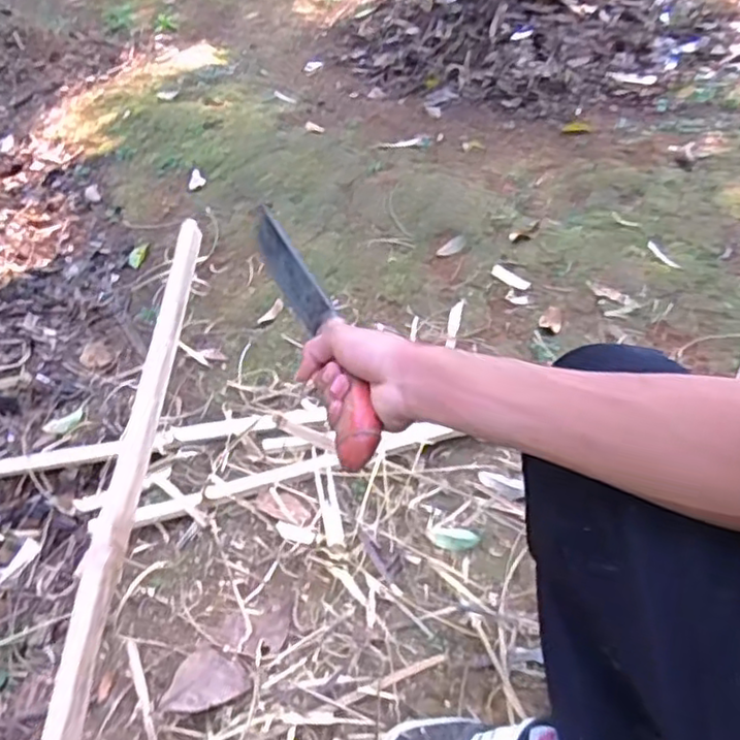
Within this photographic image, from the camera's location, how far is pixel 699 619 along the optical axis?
44.5 centimetres

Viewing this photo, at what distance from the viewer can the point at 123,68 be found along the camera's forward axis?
2.233 metres

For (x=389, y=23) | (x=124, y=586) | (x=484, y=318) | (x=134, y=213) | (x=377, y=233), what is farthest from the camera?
(x=389, y=23)

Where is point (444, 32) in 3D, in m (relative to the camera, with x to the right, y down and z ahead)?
(0.241, -1.103, 2.172)

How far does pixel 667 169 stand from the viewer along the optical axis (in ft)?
5.168

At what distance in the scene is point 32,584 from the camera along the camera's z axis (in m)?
0.953

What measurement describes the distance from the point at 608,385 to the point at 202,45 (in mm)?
2431

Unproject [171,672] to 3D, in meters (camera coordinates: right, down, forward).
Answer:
(-0.239, 0.362, 0.812)

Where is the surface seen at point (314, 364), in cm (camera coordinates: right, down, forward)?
(-4.6, -0.5, 55.4)

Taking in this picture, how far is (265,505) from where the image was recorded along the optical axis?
0.951 m

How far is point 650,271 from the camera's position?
4.215ft

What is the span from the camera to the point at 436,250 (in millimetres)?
1355

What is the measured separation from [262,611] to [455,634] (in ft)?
0.778

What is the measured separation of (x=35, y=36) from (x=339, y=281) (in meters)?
1.769

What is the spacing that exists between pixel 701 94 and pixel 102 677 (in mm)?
2021

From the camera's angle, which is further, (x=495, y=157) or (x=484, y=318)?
(x=495, y=157)

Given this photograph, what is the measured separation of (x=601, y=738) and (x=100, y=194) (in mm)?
1572

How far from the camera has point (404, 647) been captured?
2.687 ft

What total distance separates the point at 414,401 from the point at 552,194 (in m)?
1.168

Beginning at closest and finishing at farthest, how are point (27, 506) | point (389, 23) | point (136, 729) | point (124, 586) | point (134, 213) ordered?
point (136, 729), point (124, 586), point (27, 506), point (134, 213), point (389, 23)

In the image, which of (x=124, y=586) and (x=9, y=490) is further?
(x=9, y=490)

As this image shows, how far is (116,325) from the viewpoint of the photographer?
1.316 meters

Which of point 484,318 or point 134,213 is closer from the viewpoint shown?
point 484,318
